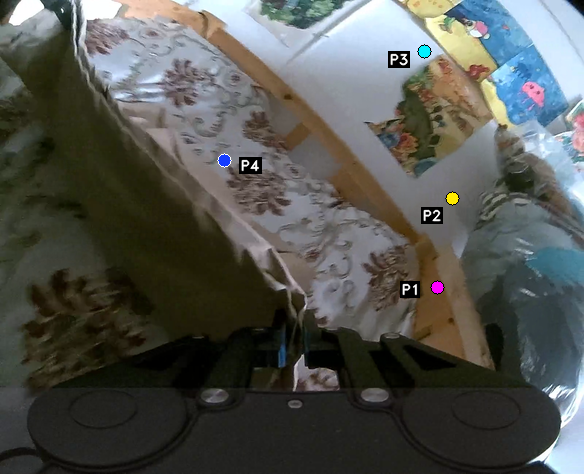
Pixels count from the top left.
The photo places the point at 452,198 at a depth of 78.6 centimeters.
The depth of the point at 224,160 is 57.6 centimeters.
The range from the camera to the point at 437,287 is 63.9 centimeters.
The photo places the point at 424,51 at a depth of 61.3 centimeters.
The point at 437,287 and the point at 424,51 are 71.8 centimeters apart.
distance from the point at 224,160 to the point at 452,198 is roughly 70.8 centimeters
